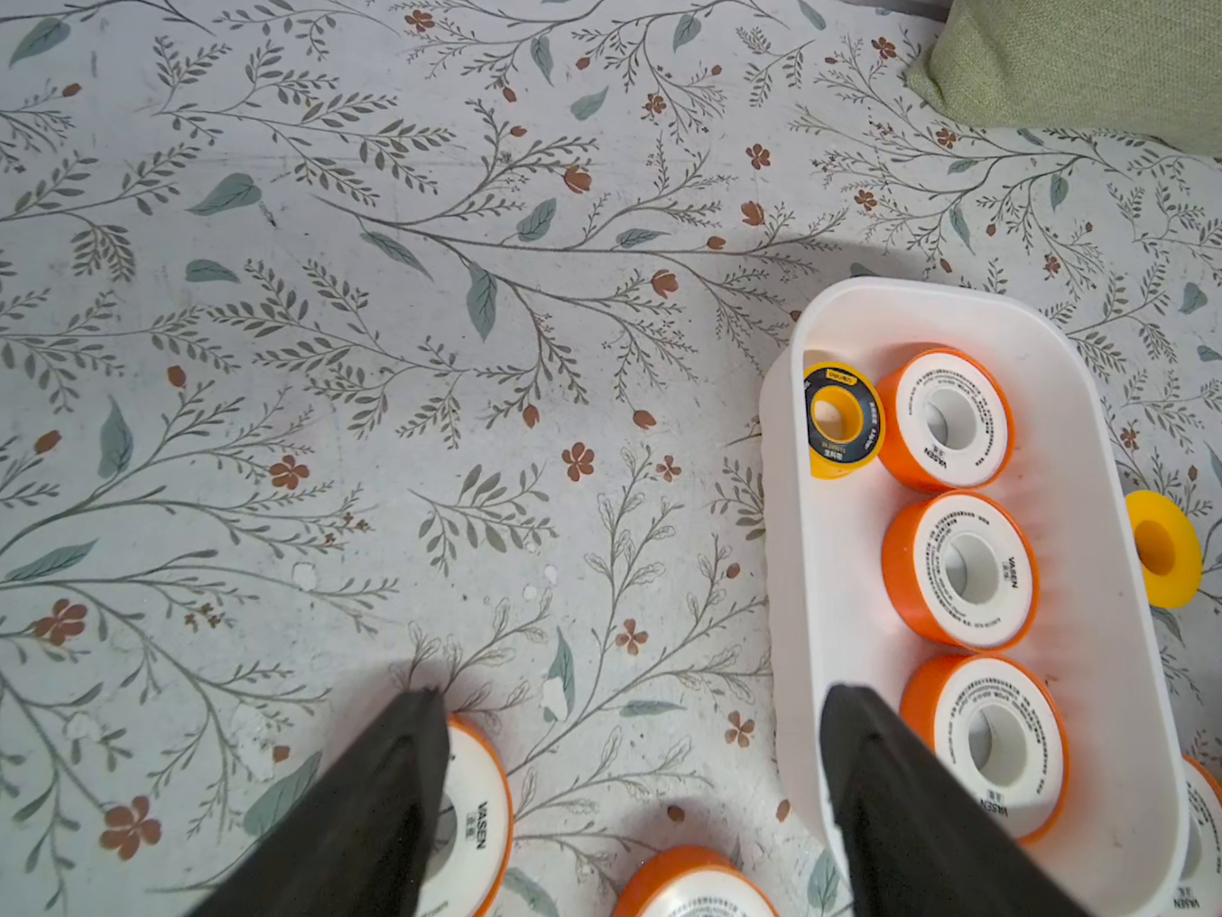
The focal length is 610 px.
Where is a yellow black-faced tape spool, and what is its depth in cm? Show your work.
Position in the image: (846, 421)
Endpoints: (838, 363), (850, 472)
Size in the image = sqrt((850 - 838)^2 + (472 - 363)^2) = 110 px
True size ≈ 5.3 cm
Depth = focal length * true size / size in the image = 610 * 5.3 / 110 = 29.4 cm
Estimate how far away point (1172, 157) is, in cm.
45.4
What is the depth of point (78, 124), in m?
0.285
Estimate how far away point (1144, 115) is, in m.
0.391
